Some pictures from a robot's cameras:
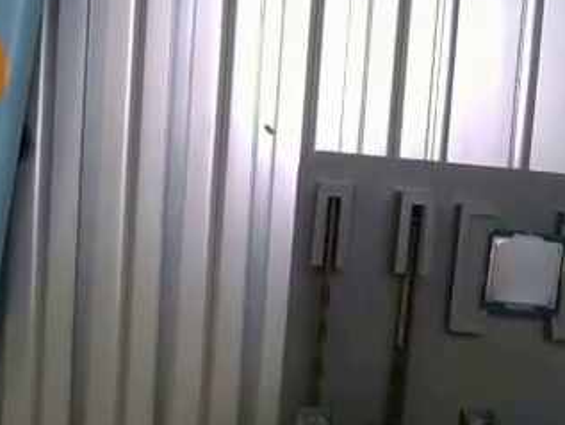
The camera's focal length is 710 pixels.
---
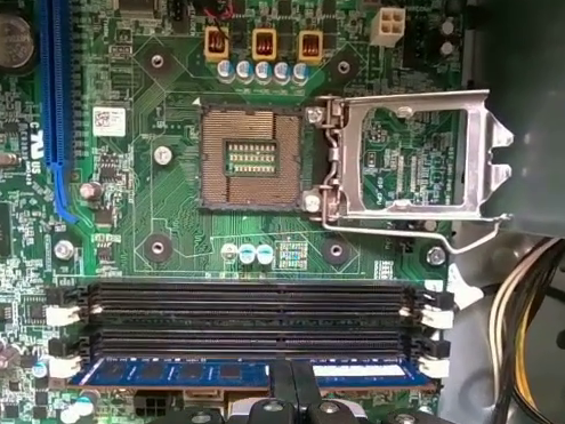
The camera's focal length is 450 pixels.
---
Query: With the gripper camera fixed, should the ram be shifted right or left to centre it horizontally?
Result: right
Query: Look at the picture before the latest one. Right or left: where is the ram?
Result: right
